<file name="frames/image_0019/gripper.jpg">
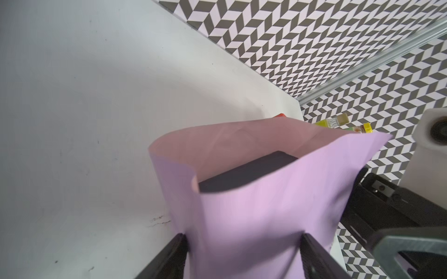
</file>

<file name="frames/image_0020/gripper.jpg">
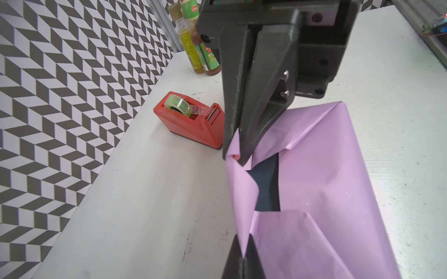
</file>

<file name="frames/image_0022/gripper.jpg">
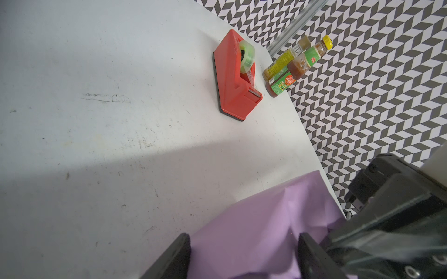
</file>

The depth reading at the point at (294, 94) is 71.4 cm.
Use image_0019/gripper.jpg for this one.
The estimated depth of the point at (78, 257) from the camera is 11.6 cm.
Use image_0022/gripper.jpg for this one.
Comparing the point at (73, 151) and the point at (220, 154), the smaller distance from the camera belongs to the point at (73, 151).
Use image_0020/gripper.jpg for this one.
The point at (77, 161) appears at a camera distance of 36.7 cm.
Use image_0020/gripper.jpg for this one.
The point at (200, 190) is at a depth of 27.4 cm.
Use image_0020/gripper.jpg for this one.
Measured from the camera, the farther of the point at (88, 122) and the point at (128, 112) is the point at (128, 112).
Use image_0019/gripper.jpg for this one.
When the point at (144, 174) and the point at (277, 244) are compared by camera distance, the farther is the point at (144, 174).
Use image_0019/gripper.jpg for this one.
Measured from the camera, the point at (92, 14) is 17.7 cm away.
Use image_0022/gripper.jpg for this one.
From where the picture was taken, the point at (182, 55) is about 29.8 cm away.
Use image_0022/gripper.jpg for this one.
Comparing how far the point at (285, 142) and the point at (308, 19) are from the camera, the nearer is the point at (285, 142).
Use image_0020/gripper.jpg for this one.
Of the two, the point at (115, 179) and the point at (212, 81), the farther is the point at (212, 81).
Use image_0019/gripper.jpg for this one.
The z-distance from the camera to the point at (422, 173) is 14.5 cm.
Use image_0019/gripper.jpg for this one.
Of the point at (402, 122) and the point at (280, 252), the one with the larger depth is the point at (402, 122).
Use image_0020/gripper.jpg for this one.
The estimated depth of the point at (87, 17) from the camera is 39.0 cm.
